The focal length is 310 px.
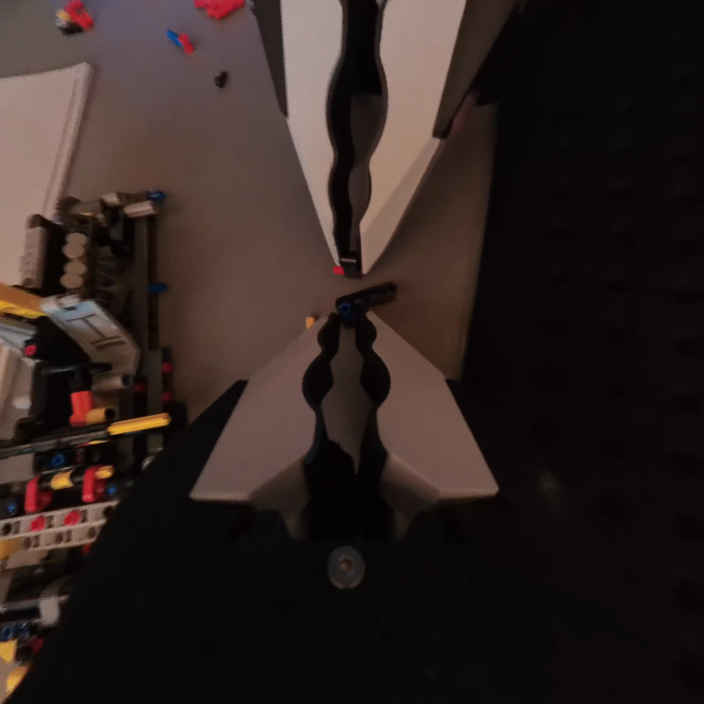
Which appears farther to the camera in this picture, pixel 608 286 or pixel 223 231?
pixel 223 231

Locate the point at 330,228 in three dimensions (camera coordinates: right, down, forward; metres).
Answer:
(-0.010, -0.058, 0.144)

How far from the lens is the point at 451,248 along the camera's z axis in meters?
0.16

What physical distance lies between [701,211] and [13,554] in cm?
34.3

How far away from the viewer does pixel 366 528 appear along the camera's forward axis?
0.14 metres

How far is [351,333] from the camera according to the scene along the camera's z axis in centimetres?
15.9

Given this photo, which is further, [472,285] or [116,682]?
[472,285]

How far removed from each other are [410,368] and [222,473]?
0.206 feet

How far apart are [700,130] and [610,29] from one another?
7.1 centimetres

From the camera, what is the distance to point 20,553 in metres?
0.14

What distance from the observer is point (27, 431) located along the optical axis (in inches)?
4.94

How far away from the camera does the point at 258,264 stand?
176 millimetres

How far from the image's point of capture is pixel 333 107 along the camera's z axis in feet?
0.39

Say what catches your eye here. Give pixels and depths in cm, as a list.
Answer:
- black perforated mat (578,264): 13.1 cm
- grey table (230,209): 18.7 cm
- instruction booklet (24,146): 22.0 cm
- black angled beam (371,296): 15.2 cm

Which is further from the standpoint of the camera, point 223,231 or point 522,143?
point 223,231

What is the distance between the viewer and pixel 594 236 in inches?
5.23

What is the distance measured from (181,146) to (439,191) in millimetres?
170

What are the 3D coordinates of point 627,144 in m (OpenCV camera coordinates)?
(0.125, -0.094, 0.140)
